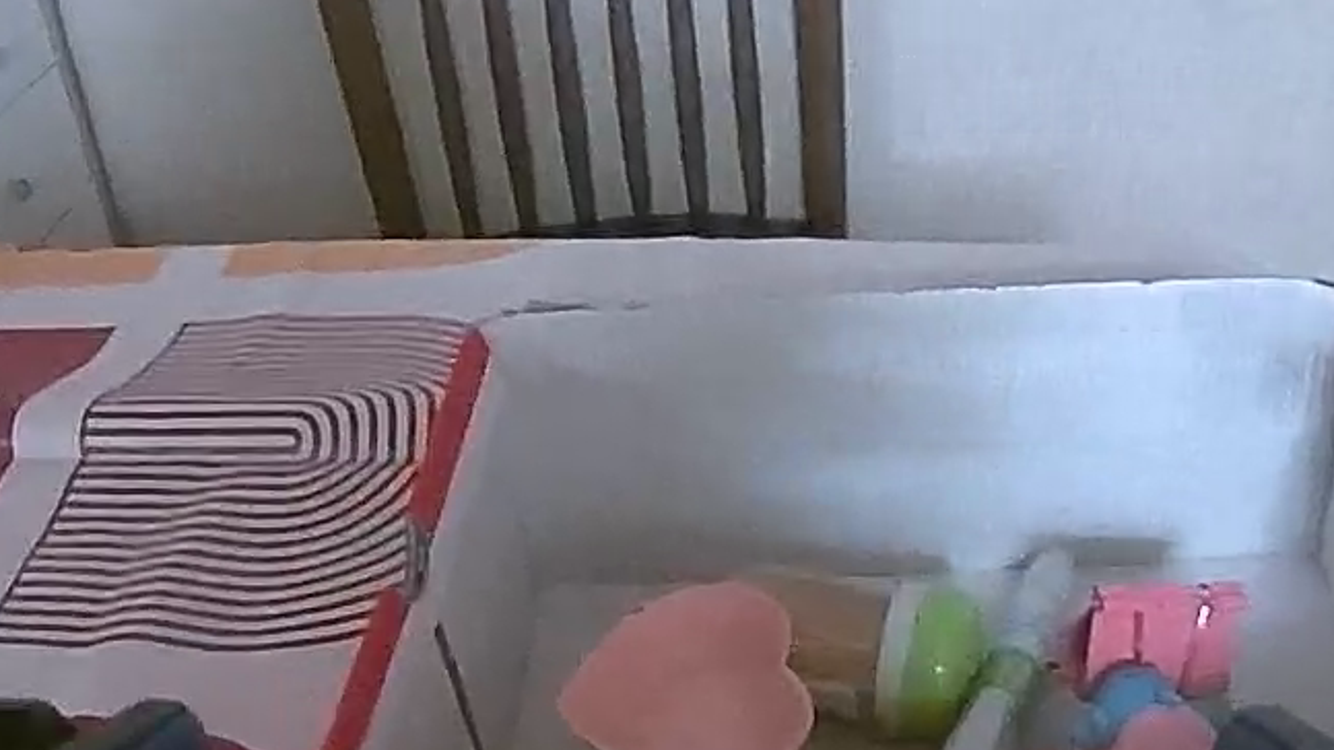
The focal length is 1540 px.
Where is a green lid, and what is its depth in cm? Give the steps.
Position in the image: (937, 633)
Edges: (909, 739), (949, 581)
Apparent size = √((949 - 909)² + (739 - 581)²) = 163 px
True size ≈ 4.7 cm
Depth = focal length · true size / apparent size = 1540 · 4.7 / 163 = 44.4 cm
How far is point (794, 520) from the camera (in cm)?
50.2
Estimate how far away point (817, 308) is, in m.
0.462
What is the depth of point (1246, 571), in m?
0.490
